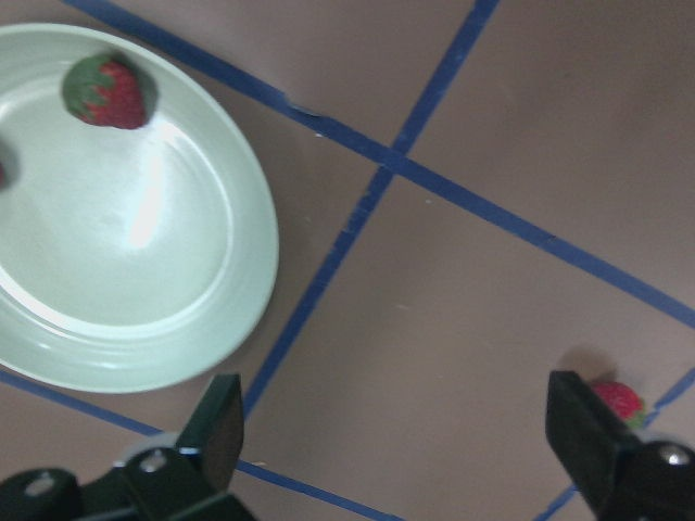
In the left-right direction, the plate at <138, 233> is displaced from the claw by 129 mm to the left.
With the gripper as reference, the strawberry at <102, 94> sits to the left.
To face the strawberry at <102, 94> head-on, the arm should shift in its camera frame up.
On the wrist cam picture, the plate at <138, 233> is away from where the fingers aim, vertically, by 28 mm up.
